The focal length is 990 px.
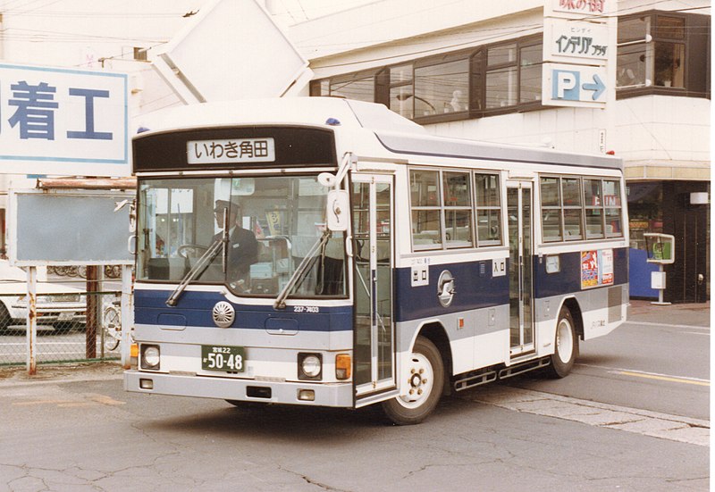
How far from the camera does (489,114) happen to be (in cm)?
2861

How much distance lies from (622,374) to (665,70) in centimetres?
1315

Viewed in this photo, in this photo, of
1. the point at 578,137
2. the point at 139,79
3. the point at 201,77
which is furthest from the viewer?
the point at 139,79

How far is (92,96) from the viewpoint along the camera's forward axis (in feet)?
43.9

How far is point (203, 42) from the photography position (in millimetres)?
14438

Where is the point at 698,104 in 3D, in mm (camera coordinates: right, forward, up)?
(8366, 24219, 3465)

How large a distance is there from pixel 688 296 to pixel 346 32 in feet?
49.1

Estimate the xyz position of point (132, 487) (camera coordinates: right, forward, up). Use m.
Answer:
(-1.66, 7.30, -1.78)

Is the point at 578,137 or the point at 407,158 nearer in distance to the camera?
the point at 407,158

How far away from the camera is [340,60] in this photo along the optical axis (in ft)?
113

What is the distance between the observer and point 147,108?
50.7m

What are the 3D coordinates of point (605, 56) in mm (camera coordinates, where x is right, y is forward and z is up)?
(5634, 22422, 4304)

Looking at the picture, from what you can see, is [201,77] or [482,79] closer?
[201,77]

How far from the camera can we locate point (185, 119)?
30.4ft

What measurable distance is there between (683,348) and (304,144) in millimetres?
9729

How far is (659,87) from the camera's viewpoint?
2391cm

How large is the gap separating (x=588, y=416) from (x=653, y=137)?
1511 centimetres

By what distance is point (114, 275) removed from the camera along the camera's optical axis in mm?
20547

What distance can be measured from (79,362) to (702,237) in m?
16.7

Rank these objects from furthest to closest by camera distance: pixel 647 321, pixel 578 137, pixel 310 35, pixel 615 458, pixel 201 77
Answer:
pixel 310 35 → pixel 578 137 → pixel 647 321 → pixel 201 77 → pixel 615 458

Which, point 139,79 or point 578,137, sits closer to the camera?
point 578,137

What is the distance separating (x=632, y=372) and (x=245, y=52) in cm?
731

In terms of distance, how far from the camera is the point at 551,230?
1219 centimetres
